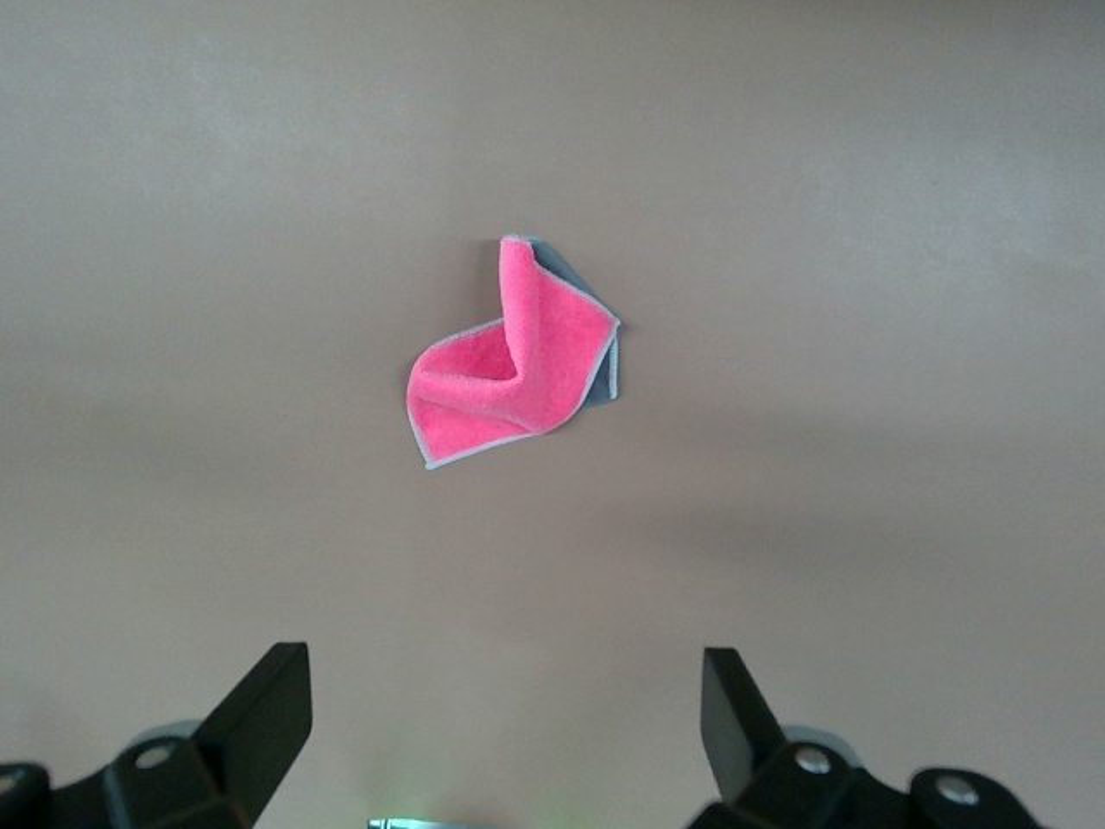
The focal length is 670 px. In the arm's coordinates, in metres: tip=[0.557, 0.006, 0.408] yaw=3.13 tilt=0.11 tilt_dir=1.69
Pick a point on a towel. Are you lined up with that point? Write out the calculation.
Towel: at (511, 361)
Where the gripper would land: (531, 386)
Gap right in the image ~ -0.016 m
Gap up in the image ~ 0.017 m
Image right, in the arm's axes = (cos(yaw), sin(yaw)) = (cos(3.13), sin(3.13)) = (-1.000, 0.012)
Image up, in the arm's axes = (-sin(yaw), cos(yaw)) = (-0.012, -1.000)
Move = gap right * image right + gap up * image up = -0.016 * (-1.000, 0.012) + 0.017 * (-0.012, -1.000) = (0.016, -0.017) m
New position = tip + move = (0.557, 0.006) + (0.016, -0.017) = (0.573, -0.011) m
Length of the move = sqrt(0.016**2 + (-0.017)**2) = 0.023 m
Lined up (within 0.02 m)? 0.023 >= 0.02, so no
